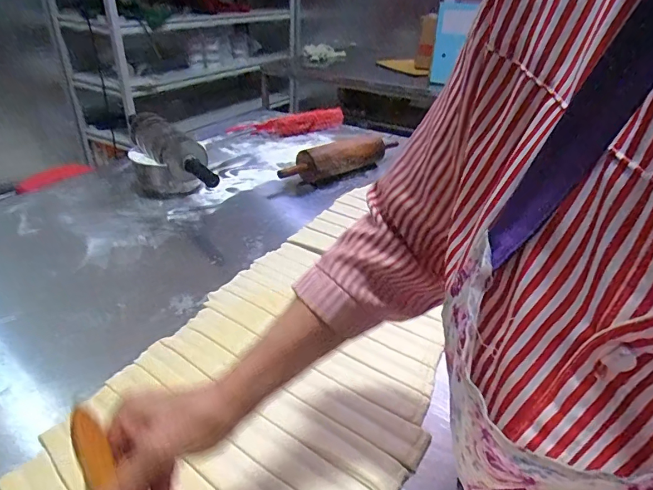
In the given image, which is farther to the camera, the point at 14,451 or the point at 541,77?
the point at 14,451

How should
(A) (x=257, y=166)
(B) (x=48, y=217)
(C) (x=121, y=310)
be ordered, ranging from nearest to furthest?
1. (C) (x=121, y=310)
2. (B) (x=48, y=217)
3. (A) (x=257, y=166)

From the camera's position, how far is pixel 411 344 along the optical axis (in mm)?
604

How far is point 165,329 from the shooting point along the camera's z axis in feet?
2.117

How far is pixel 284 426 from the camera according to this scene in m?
0.494

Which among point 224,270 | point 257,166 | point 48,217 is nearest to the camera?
point 224,270

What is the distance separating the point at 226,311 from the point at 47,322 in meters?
0.245

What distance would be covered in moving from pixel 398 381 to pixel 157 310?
371 mm

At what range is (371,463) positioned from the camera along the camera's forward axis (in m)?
0.464

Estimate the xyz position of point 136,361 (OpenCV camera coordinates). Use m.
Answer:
(-0.250, 0.152, 0.577)

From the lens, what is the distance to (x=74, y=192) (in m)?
1.000

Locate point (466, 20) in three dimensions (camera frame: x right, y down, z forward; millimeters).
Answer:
(650, -1039, 2041)

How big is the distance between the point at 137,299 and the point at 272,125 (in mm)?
875

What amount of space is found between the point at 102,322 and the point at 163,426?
0.367 m

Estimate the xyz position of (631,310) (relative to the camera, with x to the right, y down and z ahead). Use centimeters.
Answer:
(12.1, 2.6, 17.4)

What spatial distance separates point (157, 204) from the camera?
3.264ft

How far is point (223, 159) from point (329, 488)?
96.2 cm

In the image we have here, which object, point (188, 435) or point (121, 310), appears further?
point (121, 310)

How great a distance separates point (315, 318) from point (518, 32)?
248mm

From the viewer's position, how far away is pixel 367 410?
1.723ft

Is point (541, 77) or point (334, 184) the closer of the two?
point (541, 77)

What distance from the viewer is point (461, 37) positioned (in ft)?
6.681

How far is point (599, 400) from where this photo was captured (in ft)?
0.604
